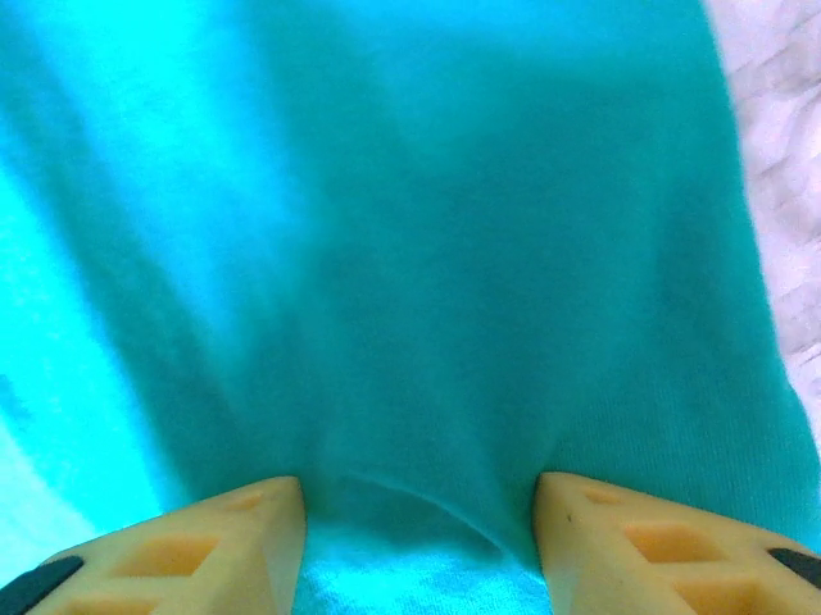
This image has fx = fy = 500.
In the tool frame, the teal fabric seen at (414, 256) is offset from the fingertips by 0 cm left, 4 cm up and 1 cm forward.
